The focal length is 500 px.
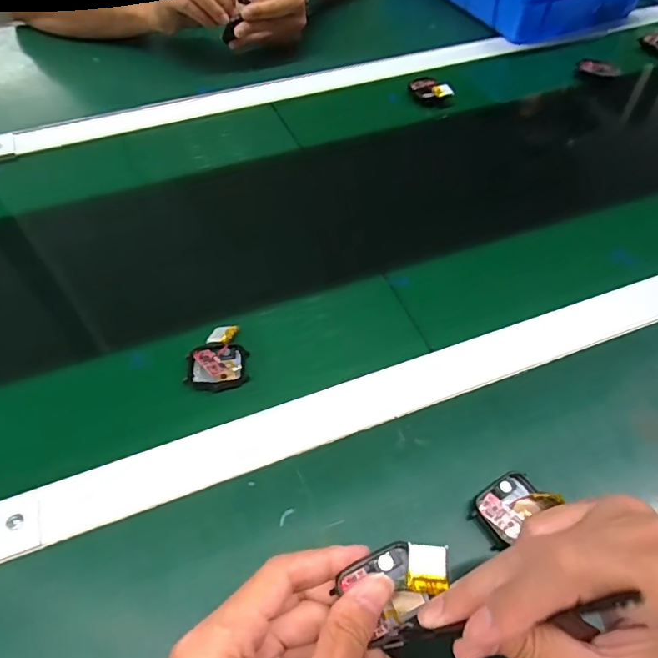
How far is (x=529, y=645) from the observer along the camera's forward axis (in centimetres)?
19.8

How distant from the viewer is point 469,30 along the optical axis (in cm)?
74.2

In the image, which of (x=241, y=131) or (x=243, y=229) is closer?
(x=241, y=131)

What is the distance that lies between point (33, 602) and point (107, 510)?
0.062m

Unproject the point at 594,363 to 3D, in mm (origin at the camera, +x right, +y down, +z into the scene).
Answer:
(210, 28, 394)

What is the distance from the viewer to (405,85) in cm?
63.7

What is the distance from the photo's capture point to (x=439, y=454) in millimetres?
349

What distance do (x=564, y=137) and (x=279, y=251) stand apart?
40.80 inches

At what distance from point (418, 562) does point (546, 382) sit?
0.206 meters

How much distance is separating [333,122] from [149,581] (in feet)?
1.714

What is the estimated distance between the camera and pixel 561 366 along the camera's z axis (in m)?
0.392

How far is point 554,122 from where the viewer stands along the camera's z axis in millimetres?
1329

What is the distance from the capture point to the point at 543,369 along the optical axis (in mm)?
391

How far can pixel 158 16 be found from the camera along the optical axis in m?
0.635

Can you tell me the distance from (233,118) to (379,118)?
0.176m

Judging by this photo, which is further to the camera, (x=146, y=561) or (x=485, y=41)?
(x=485, y=41)

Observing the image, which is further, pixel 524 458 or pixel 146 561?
pixel 524 458

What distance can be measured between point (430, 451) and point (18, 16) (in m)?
0.818

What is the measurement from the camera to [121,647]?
0.277 meters

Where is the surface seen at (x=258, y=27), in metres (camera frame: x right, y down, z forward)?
(-0.089, -0.378, 0.648)

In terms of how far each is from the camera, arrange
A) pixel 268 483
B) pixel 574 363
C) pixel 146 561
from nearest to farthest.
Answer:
pixel 146 561
pixel 268 483
pixel 574 363

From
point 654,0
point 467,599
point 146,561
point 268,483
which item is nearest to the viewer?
point 467,599

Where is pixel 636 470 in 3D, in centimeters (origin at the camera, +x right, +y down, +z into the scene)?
(21.3, 9.9, 34.2)
